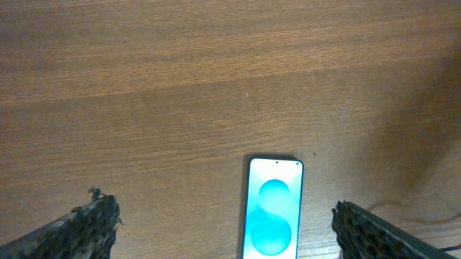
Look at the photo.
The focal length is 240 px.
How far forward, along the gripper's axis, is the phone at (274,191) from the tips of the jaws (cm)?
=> 17.8 cm.
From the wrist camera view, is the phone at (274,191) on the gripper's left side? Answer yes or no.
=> No.
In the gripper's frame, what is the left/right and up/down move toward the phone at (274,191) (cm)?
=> 6.0 cm to the right and 14.3 cm down.
